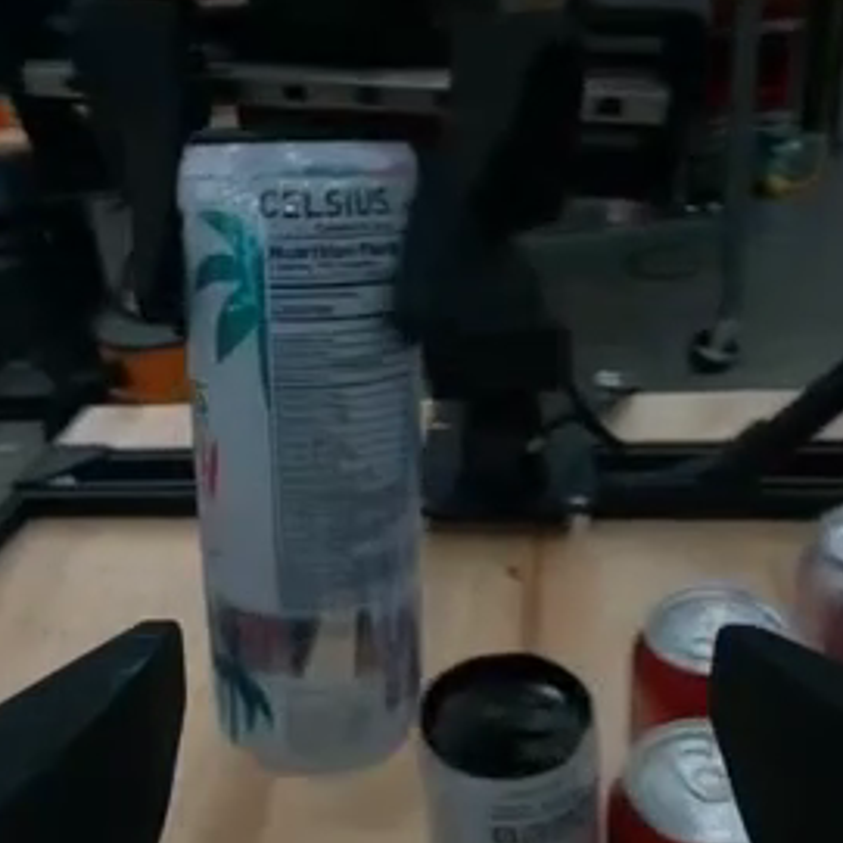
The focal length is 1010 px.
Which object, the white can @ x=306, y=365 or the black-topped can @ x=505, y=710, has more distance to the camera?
the black-topped can
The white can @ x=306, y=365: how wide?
about 5.2 cm
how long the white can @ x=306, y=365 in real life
about 15.5 cm
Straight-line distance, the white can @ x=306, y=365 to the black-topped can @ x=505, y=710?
about 14.5 cm
